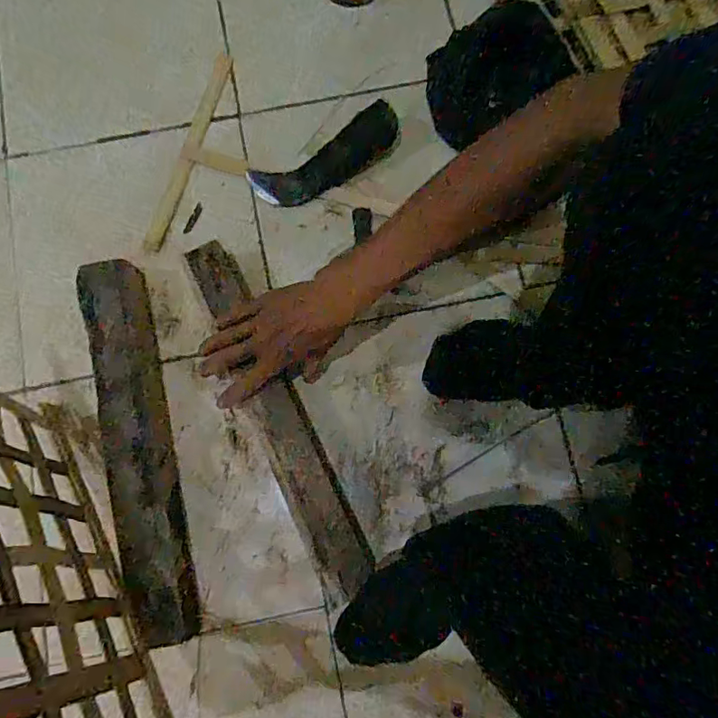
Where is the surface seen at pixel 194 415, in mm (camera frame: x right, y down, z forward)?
(-185, 64, 588)

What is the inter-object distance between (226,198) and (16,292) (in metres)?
0.270

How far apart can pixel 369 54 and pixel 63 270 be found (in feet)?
1.591

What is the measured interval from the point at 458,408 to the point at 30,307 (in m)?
0.515

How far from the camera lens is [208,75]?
655 millimetres

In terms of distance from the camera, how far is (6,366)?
596 mm

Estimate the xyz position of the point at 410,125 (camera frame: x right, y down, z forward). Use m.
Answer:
(0.065, -0.294, 0.656)

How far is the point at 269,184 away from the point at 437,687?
0.599 m

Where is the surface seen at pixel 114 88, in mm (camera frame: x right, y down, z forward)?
(-304, -337, 649)

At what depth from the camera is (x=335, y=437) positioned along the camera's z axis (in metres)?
0.583

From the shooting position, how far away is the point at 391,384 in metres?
0.603

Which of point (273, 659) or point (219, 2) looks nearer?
point (273, 659)

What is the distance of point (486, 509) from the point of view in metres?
0.572

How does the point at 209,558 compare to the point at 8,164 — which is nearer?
the point at 209,558

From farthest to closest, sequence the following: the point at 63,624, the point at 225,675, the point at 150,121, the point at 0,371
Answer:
the point at 150,121
the point at 0,371
the point at 225,675
the point at 63,624

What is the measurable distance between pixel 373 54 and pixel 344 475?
1.829 feet

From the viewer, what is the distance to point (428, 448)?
59.0 centimetres

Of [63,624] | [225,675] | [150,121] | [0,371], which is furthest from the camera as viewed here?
[150,121]

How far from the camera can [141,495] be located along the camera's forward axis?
0.548 m

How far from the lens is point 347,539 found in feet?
1.809

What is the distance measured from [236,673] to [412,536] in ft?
0.753

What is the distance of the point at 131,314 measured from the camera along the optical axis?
586 mm
